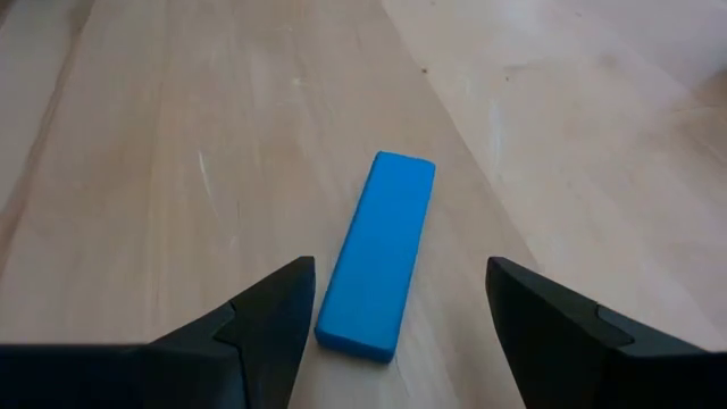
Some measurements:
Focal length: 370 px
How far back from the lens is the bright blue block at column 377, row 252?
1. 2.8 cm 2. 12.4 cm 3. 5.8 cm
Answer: 2
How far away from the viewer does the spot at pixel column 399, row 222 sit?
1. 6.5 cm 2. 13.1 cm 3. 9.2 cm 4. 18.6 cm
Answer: 2
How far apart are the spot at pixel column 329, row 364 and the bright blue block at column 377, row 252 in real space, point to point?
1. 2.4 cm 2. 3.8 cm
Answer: 2
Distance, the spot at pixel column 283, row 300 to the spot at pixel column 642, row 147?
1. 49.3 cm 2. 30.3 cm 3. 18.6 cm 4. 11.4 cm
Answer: 3
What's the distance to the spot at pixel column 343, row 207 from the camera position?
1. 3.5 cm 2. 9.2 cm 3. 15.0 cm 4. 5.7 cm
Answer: 3
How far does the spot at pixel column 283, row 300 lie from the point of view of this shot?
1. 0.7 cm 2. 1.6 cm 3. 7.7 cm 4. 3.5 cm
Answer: 3
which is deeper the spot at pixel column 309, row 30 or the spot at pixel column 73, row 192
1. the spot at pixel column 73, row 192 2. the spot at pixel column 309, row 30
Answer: 2
